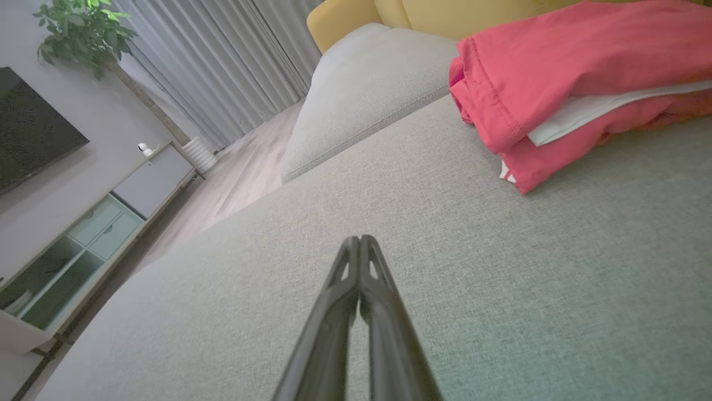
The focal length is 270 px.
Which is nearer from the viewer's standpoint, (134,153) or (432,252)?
(432,252)

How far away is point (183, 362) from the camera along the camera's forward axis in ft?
0.83

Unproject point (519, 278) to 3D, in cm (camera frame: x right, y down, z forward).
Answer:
(9.3, 3.2, 15.4)

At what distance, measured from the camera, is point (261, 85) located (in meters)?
3.43

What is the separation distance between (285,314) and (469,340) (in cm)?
14.2

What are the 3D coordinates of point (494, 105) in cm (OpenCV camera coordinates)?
(9.6, -8.1, 18.8)

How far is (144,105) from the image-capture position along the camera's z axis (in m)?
2.94

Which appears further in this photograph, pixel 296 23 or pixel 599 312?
pixel 296 23

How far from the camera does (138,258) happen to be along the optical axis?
2.08 meters

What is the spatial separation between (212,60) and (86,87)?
4.375 ft

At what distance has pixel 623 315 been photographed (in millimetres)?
121

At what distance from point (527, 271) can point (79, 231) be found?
8.002 ft

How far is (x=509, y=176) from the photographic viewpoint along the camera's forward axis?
0.20m

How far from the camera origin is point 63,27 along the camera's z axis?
7.028ft

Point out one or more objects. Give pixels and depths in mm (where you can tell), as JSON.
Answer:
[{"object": "low cabinet", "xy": [84, 239], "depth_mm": 1708}, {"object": "dark screen", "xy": [28, 133]}, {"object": "green plant", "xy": [84, 33], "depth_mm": 2264}]

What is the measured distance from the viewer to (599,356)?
0.382 ft

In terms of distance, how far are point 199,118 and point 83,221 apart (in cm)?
238.7

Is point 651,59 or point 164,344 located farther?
point 164,344
